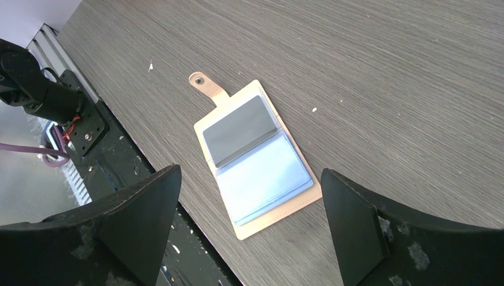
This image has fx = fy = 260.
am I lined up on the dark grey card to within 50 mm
nope
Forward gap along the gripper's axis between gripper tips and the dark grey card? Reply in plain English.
Still 120 mm.
